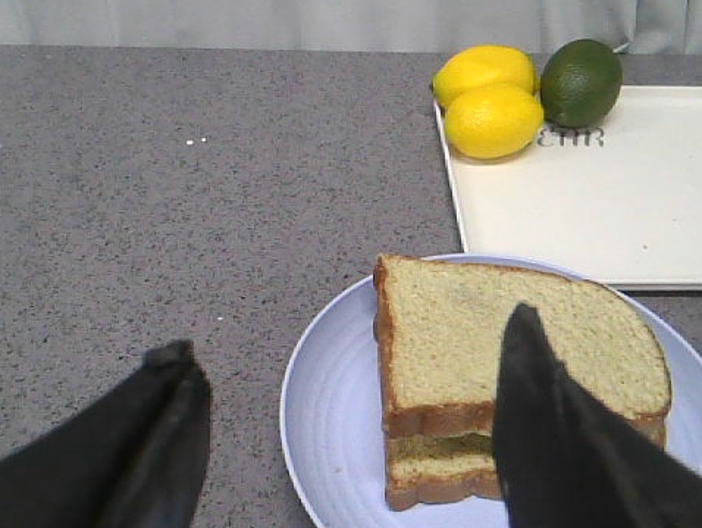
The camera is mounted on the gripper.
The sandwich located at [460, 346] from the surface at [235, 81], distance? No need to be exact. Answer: About 0.43m.
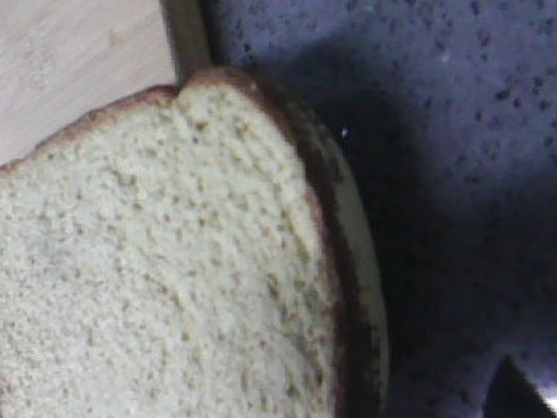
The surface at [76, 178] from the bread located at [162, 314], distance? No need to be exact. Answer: About 0.05m.
